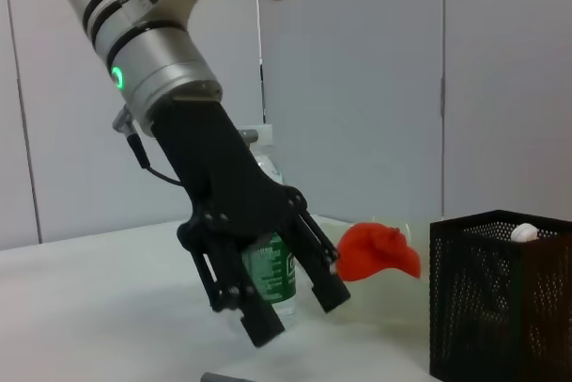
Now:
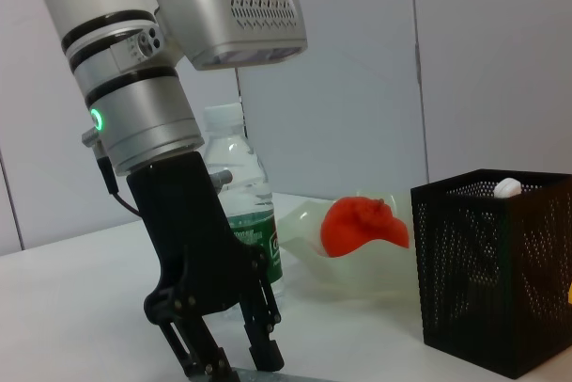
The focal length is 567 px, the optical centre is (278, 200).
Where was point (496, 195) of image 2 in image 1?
[513, 238]
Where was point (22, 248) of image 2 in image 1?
[40, 242]
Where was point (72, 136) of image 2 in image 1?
[99, 138]
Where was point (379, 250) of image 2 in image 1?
[392, 279]
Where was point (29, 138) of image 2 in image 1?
[58, 136]
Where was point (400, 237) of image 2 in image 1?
[413, 267]
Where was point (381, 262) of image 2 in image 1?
[394, 290]
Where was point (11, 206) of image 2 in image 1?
[34, 200]
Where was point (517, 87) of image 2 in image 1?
[539, 131]
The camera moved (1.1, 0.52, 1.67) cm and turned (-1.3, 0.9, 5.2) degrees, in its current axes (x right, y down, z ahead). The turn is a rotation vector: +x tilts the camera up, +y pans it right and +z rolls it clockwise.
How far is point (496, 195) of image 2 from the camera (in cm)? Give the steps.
Same point in image 1: (513, 238)
Lens distortion: small
With the camera's turn undone = (513, 238) rotated by (1.3, -0.9, -5.2) degrees = (504, 204)
Disparity in y = 204 − 195 = 9 px, too small to triangulate
Depth by eye ≈ 32.0 cm
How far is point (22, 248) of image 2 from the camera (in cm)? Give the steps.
Same point in image 1: (40, 242)
Lens distortion: small
With the camera's turn undone = (40, 242) rotated by (1.3, -0.9, -5.2) degrees = (34, 251)
Disparity in x = 34 − 22 = 12 px
Pixels from centre = 34 − 278 = -244 px
Depth = (focal length × move right − pixels from centre × move ahead) / disparity = (567 × 1.1 − (-244) × 1.67) / 12 = (623.7 − (-407.48)) / 12 = 1031.18 / 12 = 85.9 cm
